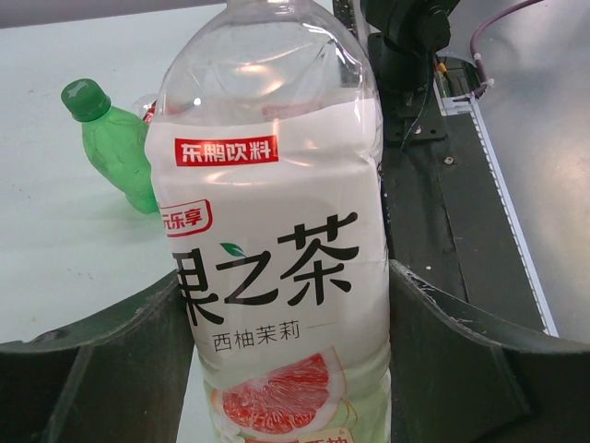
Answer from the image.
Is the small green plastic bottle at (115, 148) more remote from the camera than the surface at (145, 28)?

no

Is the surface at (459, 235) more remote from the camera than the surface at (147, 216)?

no

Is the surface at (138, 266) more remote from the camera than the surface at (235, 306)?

yes

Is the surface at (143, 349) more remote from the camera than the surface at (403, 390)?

no

